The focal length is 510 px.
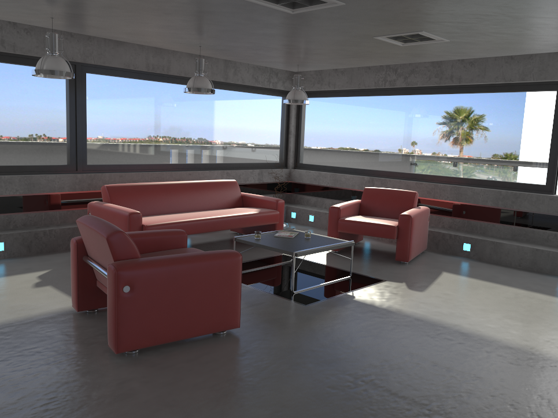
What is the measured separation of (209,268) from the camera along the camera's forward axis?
12.7 ft

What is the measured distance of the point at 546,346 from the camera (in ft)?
13.7

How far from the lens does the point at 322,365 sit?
3629 mm

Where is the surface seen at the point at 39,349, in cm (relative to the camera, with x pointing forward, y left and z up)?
(368, 173, -101)

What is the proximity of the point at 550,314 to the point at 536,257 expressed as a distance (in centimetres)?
187

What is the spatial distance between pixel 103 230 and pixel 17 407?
129 centimetres

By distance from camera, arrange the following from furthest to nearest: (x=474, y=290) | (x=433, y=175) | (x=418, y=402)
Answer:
(x=433, y=175), (x=474, y=290), (x=418, y=402)

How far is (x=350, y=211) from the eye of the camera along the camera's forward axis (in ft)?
24.2

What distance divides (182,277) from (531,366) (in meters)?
2.63

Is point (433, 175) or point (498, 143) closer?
point (498, 143)

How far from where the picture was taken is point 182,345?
3.85 metres

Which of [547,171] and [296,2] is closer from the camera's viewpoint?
[296,2]

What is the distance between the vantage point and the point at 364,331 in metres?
4.30

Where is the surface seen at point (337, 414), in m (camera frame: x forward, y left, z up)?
(2.99, -0.34, -1.20)

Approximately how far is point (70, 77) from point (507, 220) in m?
5.89

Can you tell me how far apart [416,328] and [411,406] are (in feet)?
4.47

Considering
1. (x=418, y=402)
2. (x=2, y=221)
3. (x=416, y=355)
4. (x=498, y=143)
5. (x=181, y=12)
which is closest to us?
(x=418, y=402)

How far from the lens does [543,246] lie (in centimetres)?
680

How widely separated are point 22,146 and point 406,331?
5.22 m

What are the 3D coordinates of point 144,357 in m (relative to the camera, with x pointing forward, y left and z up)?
(3.61, 0.95, -1.05)

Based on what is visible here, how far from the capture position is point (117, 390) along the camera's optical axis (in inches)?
124

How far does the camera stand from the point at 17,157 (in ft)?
21.4

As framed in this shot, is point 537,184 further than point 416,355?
Yes
